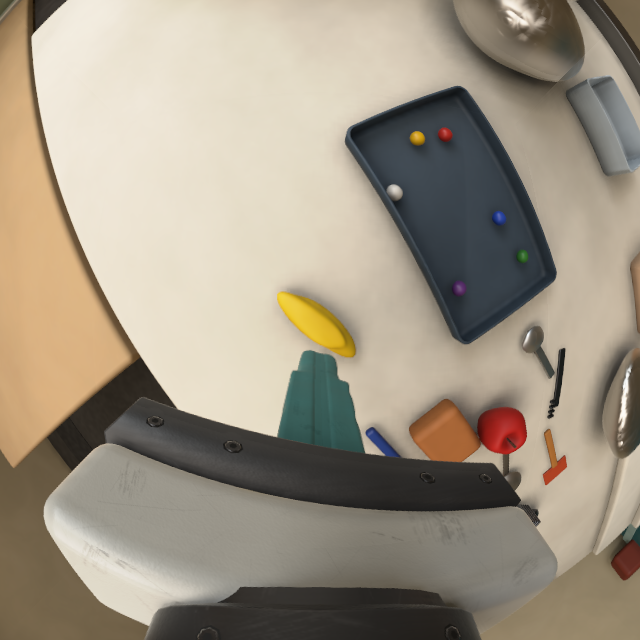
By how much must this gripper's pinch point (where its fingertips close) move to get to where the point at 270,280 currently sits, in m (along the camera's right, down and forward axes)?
(-0.041, -0.066, 0.069)

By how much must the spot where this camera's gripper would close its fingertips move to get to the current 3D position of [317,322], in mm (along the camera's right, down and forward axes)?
(1, -30, 54)

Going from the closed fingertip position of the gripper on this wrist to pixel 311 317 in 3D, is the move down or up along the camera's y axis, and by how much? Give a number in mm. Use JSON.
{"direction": "up", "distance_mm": 34}

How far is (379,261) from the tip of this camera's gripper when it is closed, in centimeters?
12.0

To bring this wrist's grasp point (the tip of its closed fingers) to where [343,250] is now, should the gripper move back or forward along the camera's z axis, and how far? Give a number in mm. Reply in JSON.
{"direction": "forward", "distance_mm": 64}

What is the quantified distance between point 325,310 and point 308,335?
2.6 centimetres

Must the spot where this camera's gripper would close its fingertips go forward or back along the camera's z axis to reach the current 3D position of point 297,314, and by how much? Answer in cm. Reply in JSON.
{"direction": "forward", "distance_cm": 5.4}

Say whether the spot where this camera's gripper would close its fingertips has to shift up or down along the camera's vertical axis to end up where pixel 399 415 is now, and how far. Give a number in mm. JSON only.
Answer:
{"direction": "down", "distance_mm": 68}

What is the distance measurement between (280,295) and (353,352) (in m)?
0.080

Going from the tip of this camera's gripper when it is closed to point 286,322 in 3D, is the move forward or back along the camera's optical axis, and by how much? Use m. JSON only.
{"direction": "forward", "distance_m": 0.077}

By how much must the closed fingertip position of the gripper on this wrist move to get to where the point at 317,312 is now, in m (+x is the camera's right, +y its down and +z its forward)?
(0.001, -0.038, 0.054)

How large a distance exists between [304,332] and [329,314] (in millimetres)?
27

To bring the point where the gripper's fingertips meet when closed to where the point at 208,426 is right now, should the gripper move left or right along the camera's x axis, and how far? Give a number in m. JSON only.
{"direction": "left", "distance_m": 0.025}

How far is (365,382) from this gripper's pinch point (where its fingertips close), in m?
0.106

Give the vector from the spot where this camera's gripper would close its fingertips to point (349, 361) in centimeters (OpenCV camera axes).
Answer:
(3.1, 0.7, 8.6)

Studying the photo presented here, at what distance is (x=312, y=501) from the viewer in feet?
0.175

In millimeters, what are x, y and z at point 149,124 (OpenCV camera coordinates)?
(-176, -202, 215)

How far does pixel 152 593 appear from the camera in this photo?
25mm

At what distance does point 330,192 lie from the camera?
0.774ft

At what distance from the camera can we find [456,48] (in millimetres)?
196
